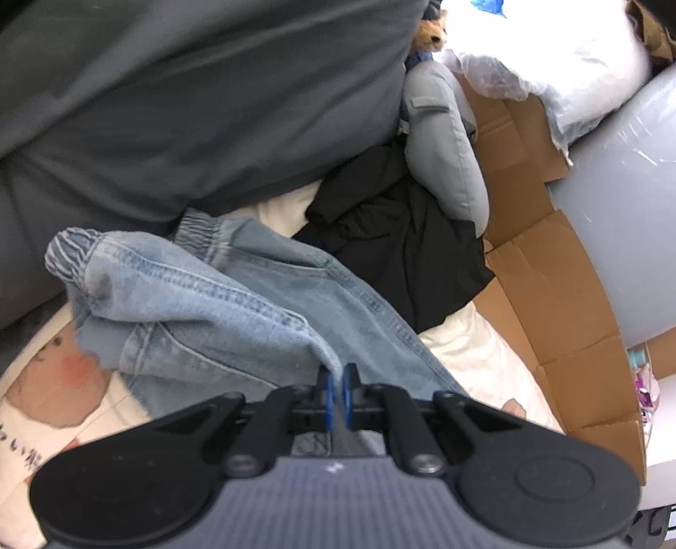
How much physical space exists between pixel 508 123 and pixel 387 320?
1.455 feet

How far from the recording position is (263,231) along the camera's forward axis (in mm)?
331

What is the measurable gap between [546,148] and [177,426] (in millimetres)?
643

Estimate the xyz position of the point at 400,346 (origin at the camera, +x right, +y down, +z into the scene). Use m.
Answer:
(0.073, 0.069, 0.359)

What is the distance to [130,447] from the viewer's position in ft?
0.186

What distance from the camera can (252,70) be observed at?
0.682 feet

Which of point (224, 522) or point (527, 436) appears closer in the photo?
point (224, 522)

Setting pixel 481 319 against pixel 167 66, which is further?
pixel 481 319

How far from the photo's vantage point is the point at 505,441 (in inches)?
2.45

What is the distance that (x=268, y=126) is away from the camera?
0.857 feet

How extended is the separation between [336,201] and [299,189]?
0.057 m

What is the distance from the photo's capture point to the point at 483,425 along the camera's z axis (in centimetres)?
7.8

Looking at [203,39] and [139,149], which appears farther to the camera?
[139,149]

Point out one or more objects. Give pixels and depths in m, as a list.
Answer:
- black garment (406,253): 0.371 m
- elastic waistband (203,227): 0.298 m
- grey pillow (444,151): 0.337 m

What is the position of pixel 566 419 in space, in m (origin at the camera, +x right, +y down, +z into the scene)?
(0.580, 0.335, 0.583)

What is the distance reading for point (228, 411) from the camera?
3.35 inches

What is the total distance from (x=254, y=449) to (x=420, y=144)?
1.234 ft

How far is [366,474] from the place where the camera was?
0.189 feet
